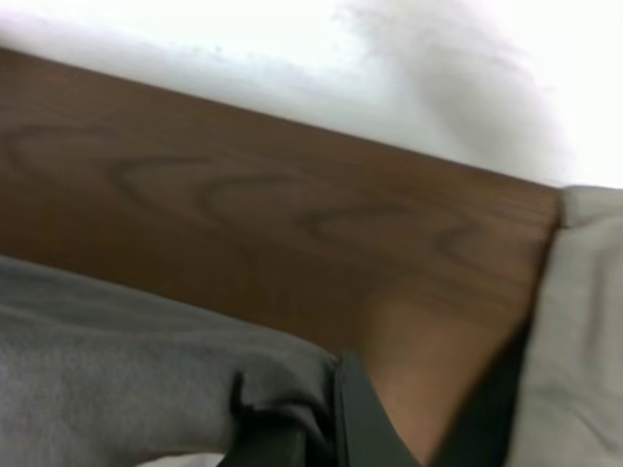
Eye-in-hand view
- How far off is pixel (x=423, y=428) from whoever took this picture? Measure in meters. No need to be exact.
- 0.36 meters
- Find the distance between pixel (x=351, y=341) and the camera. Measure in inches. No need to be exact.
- 15 inches
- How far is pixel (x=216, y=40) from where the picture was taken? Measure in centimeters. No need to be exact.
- 36 centimeters
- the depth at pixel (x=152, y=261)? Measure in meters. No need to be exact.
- 0.39 meters
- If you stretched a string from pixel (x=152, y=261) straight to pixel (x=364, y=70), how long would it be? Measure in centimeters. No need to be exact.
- 25 centimeters
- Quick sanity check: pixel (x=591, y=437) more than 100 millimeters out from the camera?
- yes
